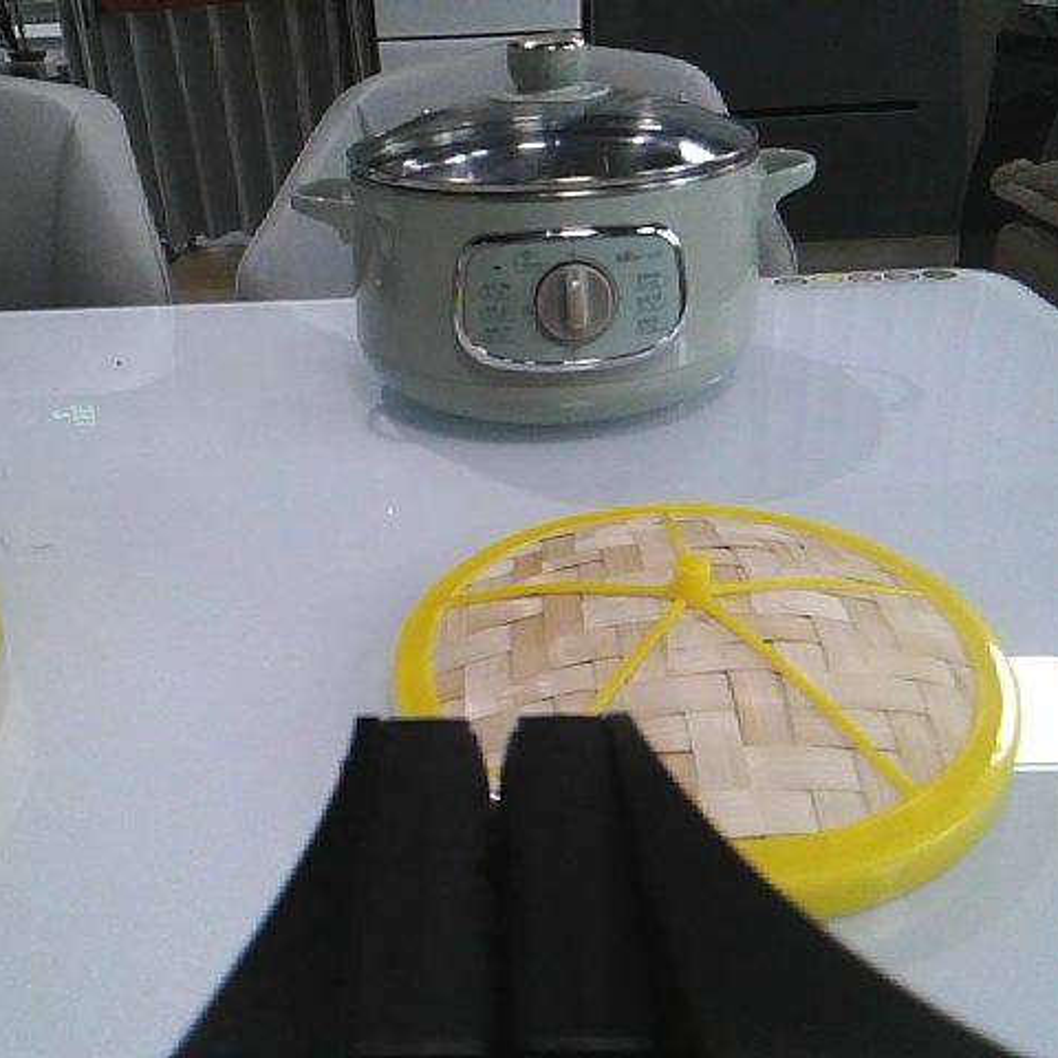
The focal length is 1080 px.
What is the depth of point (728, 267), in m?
0.59
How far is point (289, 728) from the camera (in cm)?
39.8
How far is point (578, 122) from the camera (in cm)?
61.2
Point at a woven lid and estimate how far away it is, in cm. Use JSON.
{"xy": [814, 684], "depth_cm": 35.5}
